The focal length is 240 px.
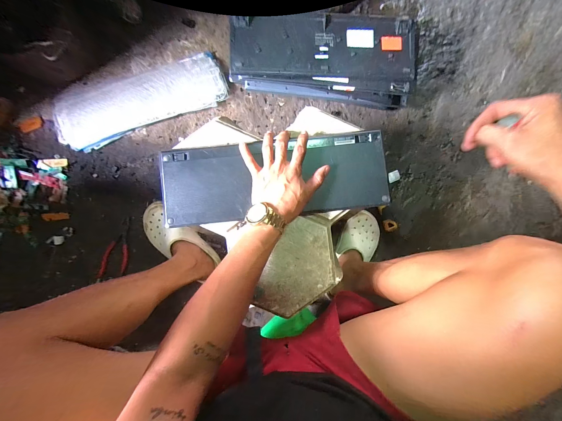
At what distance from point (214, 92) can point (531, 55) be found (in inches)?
38.39

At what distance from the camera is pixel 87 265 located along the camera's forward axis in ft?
2.324

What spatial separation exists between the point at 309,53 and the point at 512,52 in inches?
26.61

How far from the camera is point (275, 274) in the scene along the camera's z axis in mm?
446

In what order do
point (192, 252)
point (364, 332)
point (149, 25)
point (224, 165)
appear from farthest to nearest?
point (149, 25) → point (192, 252) → point (224, 165) → point (364, 332)

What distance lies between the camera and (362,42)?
1.915 ft

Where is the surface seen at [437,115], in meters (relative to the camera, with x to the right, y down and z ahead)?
(0.476, -0.289, 0.727)

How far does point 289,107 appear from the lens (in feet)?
2.346

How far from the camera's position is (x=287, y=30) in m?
0.564

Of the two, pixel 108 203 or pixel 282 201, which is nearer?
pixel 282 201

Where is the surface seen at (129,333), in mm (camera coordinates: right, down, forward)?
(-260, 212, 411)

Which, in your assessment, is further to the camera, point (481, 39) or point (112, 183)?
point (481, 39)

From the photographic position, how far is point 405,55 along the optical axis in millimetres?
589

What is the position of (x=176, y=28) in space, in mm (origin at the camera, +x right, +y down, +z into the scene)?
(-303, -526, 689)

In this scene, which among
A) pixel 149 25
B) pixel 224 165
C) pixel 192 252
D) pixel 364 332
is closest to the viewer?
pixel 364 332

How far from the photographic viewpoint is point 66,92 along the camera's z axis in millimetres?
653

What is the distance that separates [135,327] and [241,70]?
1.892ft

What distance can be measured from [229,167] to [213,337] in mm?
275

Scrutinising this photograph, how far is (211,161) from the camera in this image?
0.433 metres

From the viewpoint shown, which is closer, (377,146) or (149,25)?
(377,146)

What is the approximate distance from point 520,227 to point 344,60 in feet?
2.295

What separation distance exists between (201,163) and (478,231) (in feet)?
2.640

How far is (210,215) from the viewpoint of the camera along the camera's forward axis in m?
0.443
